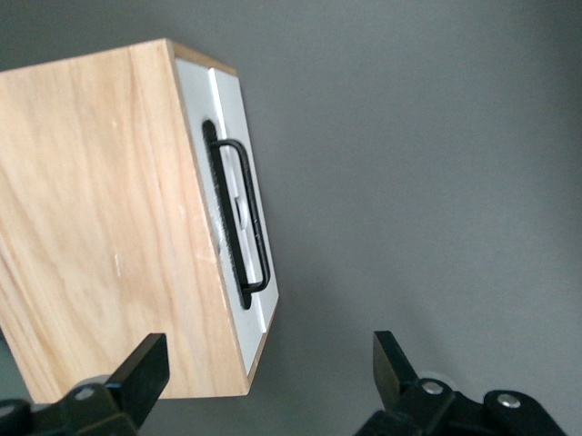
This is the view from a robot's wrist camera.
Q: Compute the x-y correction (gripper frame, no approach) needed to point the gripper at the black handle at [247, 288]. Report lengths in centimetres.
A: Left 4.1 centimeters; down 3.1 centimeters
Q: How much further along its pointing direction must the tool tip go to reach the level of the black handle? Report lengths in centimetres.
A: 22.2 centimeters
